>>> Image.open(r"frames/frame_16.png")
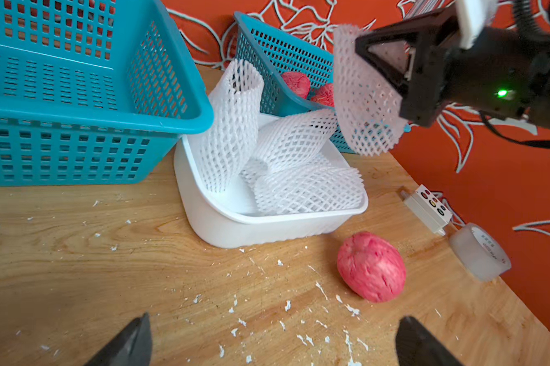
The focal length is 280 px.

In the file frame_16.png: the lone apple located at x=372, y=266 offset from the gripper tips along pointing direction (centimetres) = 15.9
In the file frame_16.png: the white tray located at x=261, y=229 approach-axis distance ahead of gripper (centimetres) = 15.6
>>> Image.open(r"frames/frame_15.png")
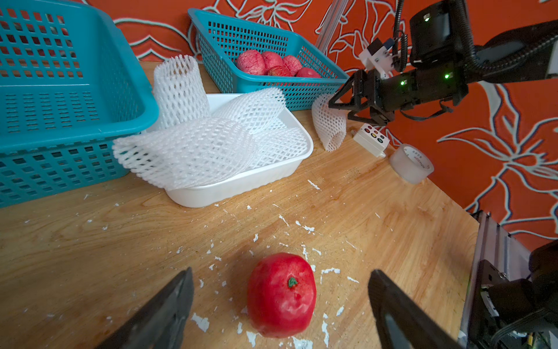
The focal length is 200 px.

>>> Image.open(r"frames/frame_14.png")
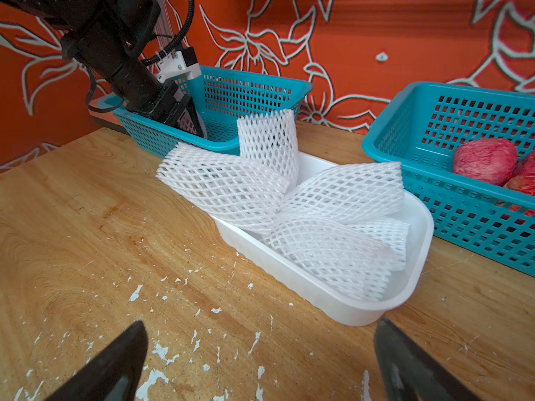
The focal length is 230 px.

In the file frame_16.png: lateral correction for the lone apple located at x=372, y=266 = right
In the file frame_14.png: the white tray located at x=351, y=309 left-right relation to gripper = right
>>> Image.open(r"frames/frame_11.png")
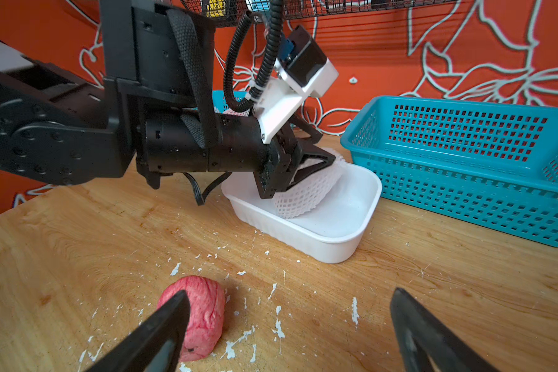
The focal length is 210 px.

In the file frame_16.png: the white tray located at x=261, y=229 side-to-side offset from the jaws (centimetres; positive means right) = -1.4
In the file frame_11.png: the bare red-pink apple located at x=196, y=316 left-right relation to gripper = left
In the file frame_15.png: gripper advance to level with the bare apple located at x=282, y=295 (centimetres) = 4.4
